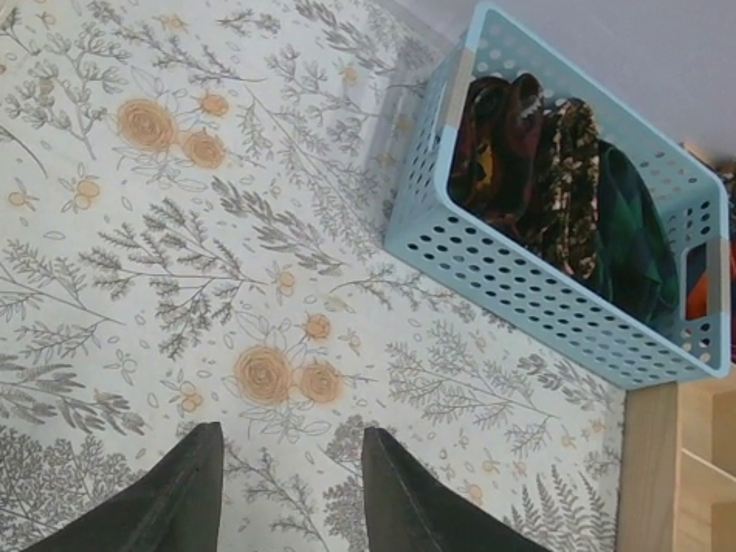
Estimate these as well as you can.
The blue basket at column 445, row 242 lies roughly 13.6 inches from the fingertips.
